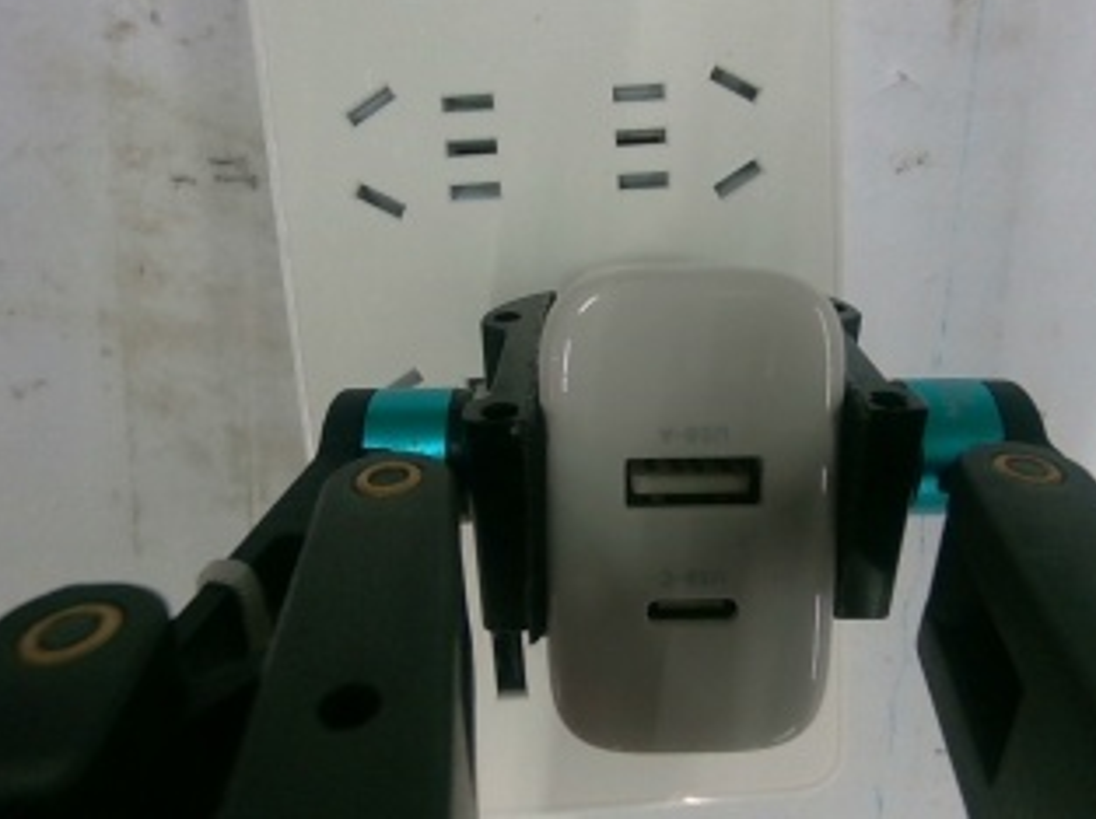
Prompt: What length does the white charger at (691, 355) have?
Options: 3.8 cm | 6.2 cm | 1.4 cm | 2.3 cm
Response: 6.2 cm

Prompt: Say the depth of the white charger at (691, 355).
Options: 5.6 cm | 9.1 cm
Response: 9.1 cm

Prompt: 2 cm: is the white charger at (691, 355) wider than that?
Options: Yes | No
Response: Yes

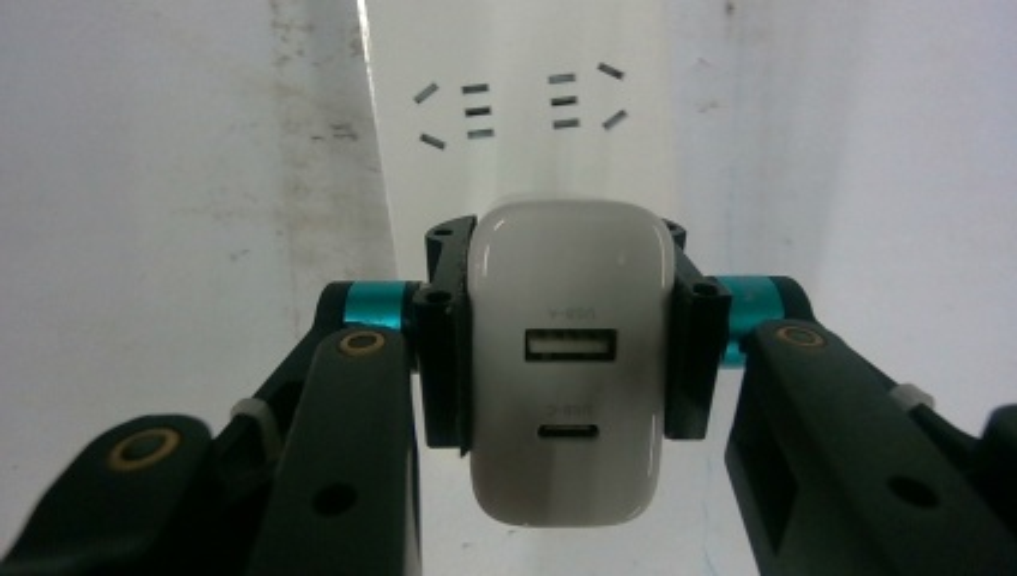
Prompt: Say the depth of the white power strip at (521, 87).
Options: 8.1 cm | 14.9 cm
Response: 14.9 cm

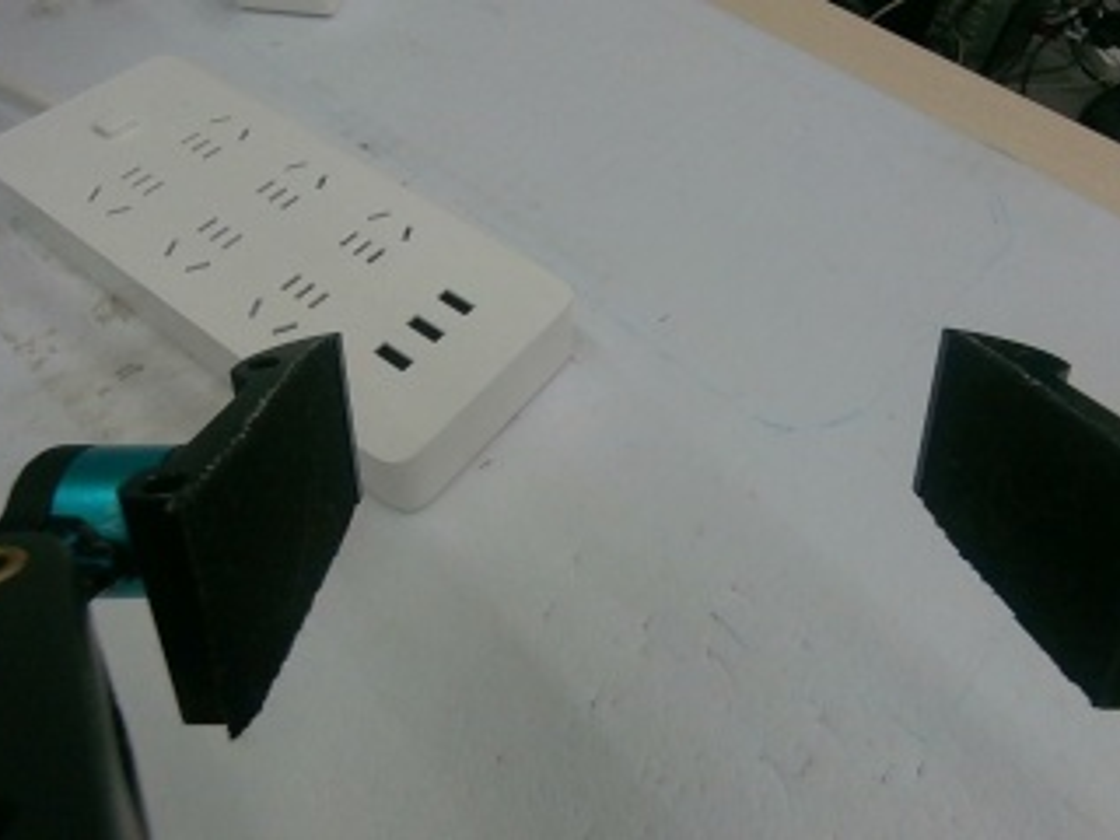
Prompt: Say the depth of the white power strip at (260, 243).
Options: 25.1 cm | 45.7 cm
Response: 25.1 cm

